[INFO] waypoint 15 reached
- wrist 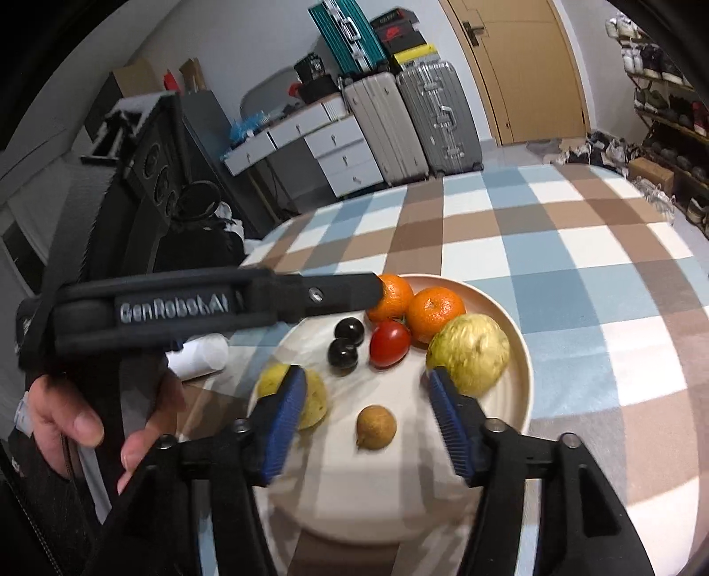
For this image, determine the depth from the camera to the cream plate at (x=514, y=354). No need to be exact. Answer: Around 153 millimeters.
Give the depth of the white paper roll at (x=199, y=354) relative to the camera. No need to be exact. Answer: Roughly 254 millimeters from the viewpoint.
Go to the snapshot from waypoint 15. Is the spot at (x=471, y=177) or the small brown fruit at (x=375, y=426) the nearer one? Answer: The small brown fruit at (x=375, y=426) is the nearer one.
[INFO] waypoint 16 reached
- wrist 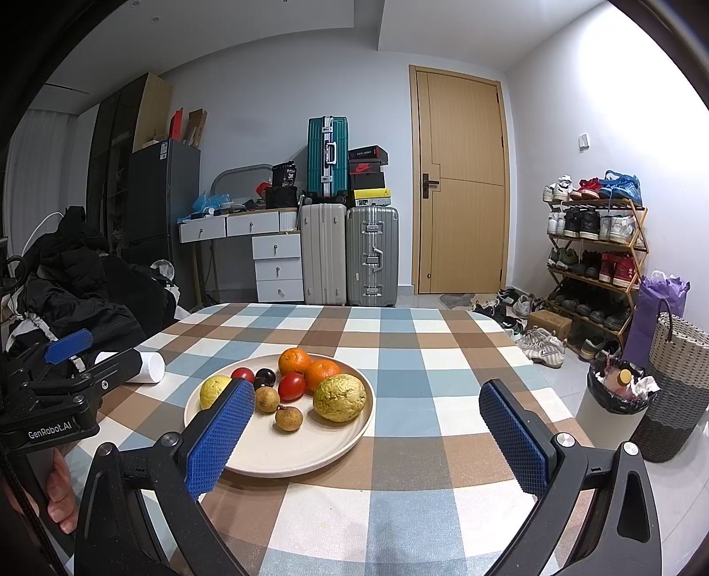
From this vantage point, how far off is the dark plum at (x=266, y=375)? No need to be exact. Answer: 313 millimeters, roughly.
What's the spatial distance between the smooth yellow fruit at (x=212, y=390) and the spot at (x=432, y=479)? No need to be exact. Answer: Estimated: 227 millimeters.
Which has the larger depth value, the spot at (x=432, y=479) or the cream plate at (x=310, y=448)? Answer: That would be the cream plate at (x=310, y=448).
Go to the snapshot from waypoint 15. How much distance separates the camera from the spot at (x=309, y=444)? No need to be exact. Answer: The spot at (x=309, y=444) sits about 182 millimeters away.
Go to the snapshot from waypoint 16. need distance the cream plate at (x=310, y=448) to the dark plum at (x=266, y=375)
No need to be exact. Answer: Close to 121 millimeters.
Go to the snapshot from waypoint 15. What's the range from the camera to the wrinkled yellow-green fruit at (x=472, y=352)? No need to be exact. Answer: 137 millimeters or so.
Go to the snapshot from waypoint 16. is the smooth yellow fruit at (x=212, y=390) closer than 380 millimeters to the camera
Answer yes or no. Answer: Yes
